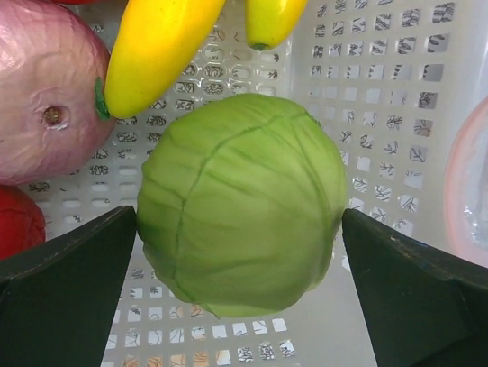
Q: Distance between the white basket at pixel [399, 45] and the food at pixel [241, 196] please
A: 8.4 cm
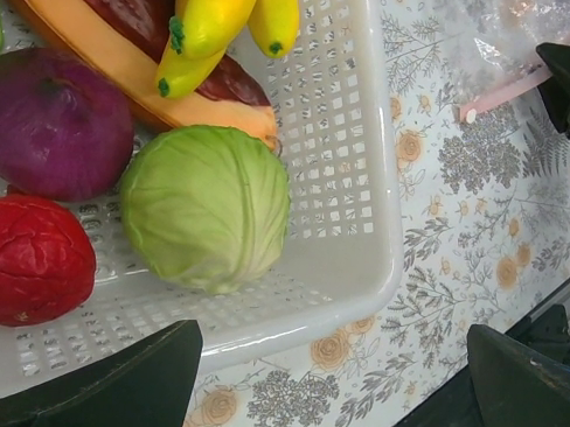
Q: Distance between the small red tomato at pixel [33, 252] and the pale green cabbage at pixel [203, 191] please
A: 8.2 cm
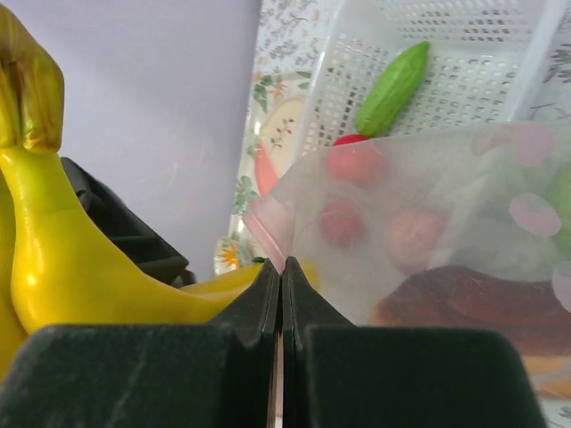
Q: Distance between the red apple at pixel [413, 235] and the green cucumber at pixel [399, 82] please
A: 21.4 cm
